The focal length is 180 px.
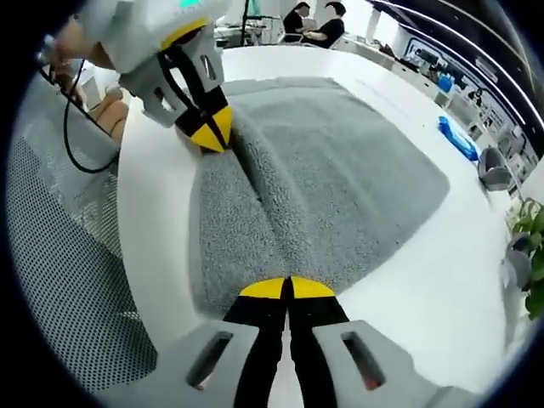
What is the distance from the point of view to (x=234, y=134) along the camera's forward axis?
0.623 feet

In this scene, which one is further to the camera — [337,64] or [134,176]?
[337,64]

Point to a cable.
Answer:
(65, 124)

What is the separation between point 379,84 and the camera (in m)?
0.436

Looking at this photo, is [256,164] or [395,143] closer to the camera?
[256,164]

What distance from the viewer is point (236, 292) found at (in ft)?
0.368

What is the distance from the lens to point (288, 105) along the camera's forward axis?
249 mm

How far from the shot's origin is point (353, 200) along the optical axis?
16.6 centimetres

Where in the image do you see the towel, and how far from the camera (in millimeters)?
(340, 178), 179 millimeters

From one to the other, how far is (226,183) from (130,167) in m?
0.140

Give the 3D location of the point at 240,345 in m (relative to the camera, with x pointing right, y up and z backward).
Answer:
(-0.014, -0.051, -0.046)

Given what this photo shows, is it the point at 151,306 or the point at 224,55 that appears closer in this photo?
the point at 151,306

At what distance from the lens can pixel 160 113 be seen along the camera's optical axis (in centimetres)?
10.8

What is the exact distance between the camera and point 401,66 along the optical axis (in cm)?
158.7

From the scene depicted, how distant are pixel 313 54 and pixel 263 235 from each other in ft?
2.375

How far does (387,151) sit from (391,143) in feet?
0.107

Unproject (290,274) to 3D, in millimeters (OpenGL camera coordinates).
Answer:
(6, -55, -123)

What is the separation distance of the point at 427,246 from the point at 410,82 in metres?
2.739

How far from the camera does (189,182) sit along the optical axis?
0.525ft
